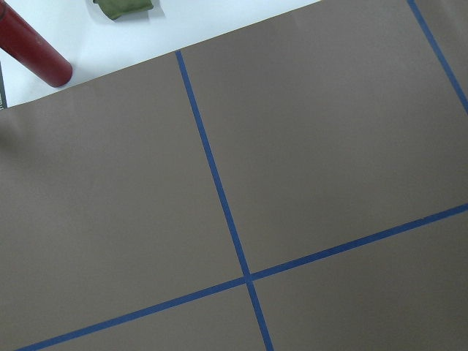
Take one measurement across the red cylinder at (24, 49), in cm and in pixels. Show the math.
Physical span ≈ 6.0 cm
Endpoints: (16, 58), (39, 35)
Apparent span = √((39 - 16)² + (58 - 35)²) = 33 px
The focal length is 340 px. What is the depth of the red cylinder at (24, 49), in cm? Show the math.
Distance = focal length · physical span / apparent span = 340 · 6.0 / 33 = 61.8 cm
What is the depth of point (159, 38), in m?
0.715
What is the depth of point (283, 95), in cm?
55.5
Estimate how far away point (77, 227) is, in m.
0.541
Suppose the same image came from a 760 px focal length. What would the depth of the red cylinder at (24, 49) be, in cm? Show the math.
Distance = focal length · physical span / apparent span = 760 · 6.0 / 33 = 138.2 cm
